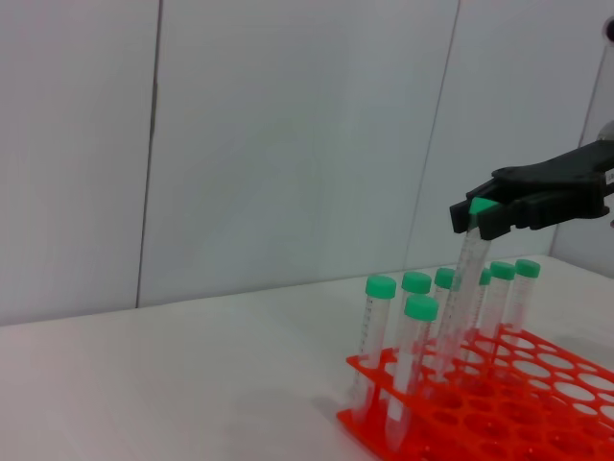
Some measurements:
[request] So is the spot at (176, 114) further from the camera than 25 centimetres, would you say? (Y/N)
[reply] Y
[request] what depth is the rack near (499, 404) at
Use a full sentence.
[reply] From the lens, the rack near (499, 404) is about 40 centimetres away.
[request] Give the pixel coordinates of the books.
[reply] This photo doesn't show any books.
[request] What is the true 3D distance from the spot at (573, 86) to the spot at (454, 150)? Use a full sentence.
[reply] The segment joining the spot at (573, 86) and the spot at (454, 150) has a length of 27 centimetres.
